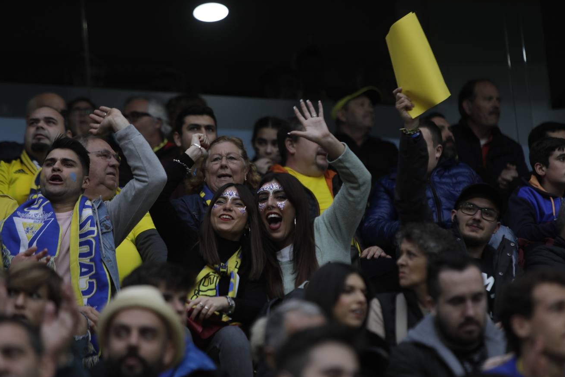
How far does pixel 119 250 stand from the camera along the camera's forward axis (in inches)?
471

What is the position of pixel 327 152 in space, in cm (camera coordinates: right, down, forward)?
(27, -22, 1130)

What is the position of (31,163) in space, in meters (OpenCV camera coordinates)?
(-1.89, -0.19, 14.02)

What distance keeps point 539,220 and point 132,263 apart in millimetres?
3297

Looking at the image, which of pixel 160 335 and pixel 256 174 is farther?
pixel 256 174

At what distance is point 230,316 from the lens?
10.7 meters

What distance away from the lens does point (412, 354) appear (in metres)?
8.74

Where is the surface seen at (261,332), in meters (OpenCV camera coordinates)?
(-0.10, 0.67, 8.72)

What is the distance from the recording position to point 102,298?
10.6 m

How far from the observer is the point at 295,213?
11.7 metres

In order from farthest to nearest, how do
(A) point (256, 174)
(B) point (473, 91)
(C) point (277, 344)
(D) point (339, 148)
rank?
(B) point (473, 91) → (A) point (256, 174) → (D) point (339, 148) → (C) point (277, 344)

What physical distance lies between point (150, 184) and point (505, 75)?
943cm

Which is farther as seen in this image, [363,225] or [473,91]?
[473,91]

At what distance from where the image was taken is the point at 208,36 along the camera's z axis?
62.5 feet

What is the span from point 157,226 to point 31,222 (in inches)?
57.5

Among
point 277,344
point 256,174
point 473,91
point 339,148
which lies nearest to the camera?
point 277,344

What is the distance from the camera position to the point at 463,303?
8.94 m

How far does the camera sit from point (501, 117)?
19.5 meters

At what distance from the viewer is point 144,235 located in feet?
40.4

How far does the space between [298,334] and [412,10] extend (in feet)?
40.2

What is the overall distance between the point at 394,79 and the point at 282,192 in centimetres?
778

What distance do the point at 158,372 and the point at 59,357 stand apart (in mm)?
449

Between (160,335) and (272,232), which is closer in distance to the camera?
(160,335)
